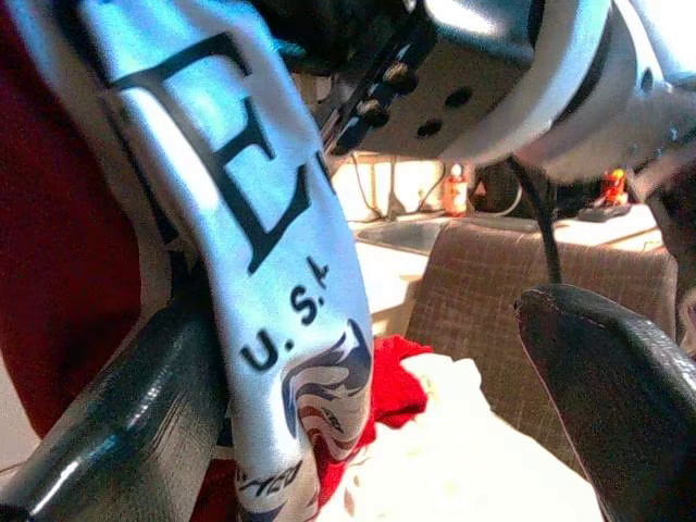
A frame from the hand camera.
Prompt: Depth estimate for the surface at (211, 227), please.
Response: 6.7 cm

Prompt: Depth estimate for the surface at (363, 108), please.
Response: 8.6 cm

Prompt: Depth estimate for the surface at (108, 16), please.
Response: 6.0 cm

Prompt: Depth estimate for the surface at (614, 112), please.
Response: 12.3 cm

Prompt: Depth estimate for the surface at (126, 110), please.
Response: 6.2 cm

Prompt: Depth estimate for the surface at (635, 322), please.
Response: 7.0 cm

